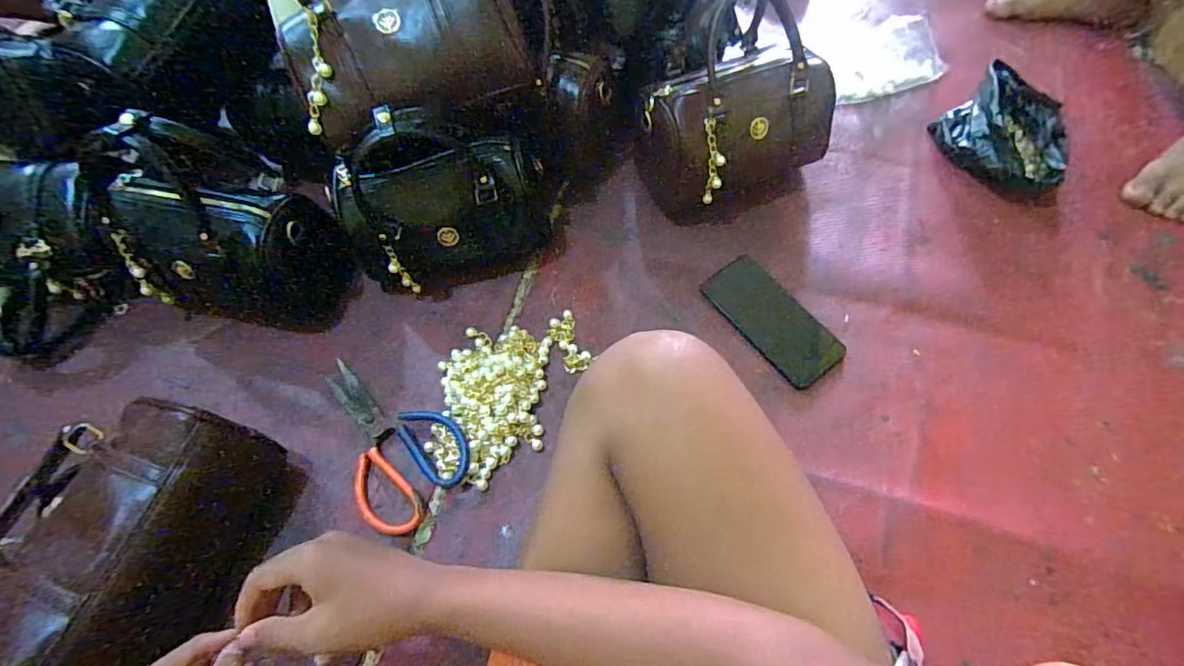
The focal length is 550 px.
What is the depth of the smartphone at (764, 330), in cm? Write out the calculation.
Edges: (720, 268), (826, 374)
True size parallel to the image plane: about 17.3 cm
Size in the image = sqrt((826 - 720)^2 + (374 - 268)^2) = 150 px
Distance from the camera = focal length * true size / size in the image = 550 * 17.3 / 150 = 63.4 cm
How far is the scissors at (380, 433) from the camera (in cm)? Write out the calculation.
Edges: (326, 379), (469, 456)
True size parallel to the image plane: about 17.2 cm
Size in the image = sqrt((469 - 326)^2 + (456 - 379)^2) = 162 px
Distance from the camera = focal length * true size / size in the image = 550 * 17.2 / 162 = 58.4 cm
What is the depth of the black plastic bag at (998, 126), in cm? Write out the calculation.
Edges: (949, 110), (1056, 187)
True size parallel to the image plane: about 17.1 cm
Size in the image = sqrt((1056 - 949)^2 + (187 - 110)^2) = 132 px
Distance from the camera = focal length * true size / size in the image = 550 * 17.1 / 132 = 71.2 cm
